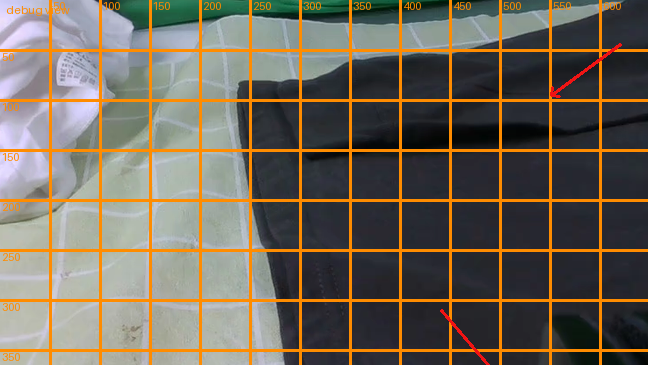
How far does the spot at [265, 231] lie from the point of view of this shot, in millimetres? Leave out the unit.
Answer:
396
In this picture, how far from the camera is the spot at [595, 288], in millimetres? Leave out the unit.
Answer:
353
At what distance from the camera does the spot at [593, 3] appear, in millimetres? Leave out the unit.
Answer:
619
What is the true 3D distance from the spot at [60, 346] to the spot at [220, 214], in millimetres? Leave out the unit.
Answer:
109
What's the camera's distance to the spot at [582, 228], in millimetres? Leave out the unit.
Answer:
388
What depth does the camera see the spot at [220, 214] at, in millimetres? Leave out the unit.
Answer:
407
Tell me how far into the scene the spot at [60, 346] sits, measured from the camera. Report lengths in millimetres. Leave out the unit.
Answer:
329
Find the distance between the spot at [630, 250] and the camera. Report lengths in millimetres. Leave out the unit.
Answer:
373
